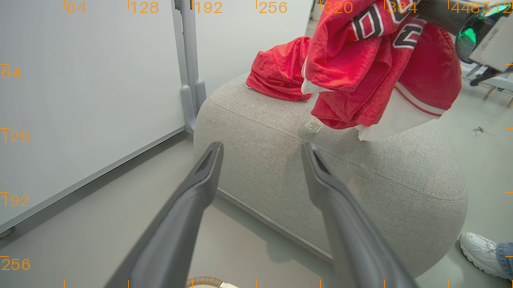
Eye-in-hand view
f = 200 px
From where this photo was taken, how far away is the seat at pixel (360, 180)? 31.1 centimeters.
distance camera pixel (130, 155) 60.8 centimeters.
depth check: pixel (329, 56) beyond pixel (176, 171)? No.
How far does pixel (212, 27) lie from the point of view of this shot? 68.6 centimeters.
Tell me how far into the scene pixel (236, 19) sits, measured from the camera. 76.1 centimeters.
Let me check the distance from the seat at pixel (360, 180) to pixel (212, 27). 67.8 centimeters.
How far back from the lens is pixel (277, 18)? 100.8 centimeters.
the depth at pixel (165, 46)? 56.4 centimeters.
